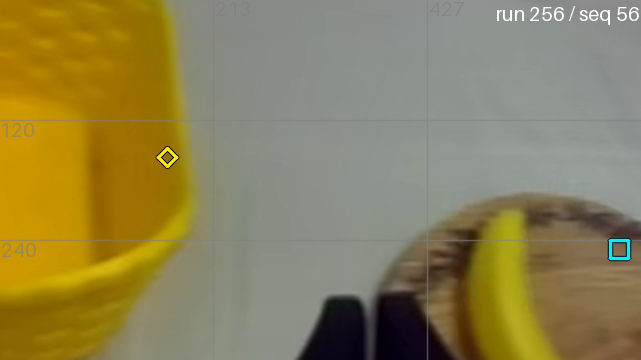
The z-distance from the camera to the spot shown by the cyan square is 582 millimetres.
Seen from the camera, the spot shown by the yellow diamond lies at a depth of 404 millimetres.
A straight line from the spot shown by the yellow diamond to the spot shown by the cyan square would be 362 millimetres long.
